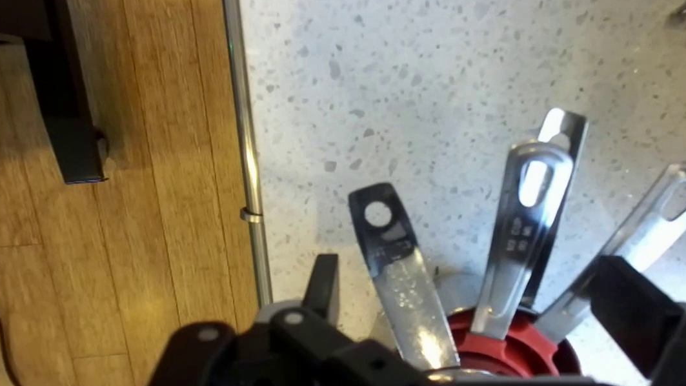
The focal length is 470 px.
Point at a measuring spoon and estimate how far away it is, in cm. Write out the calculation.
Pixel: (412, 310)
Edges: (376, 290), (427, 271)
Size in the image = √((427 - 376)² + (290 - 271)²) = 54 px
True size ≈ 1.8 cm
Depth = focal length · true size / size in the image = 470 · 1.8 / 54 = 15.7 cm
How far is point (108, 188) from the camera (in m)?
1.12
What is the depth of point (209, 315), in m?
1.22
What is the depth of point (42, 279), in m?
1.16
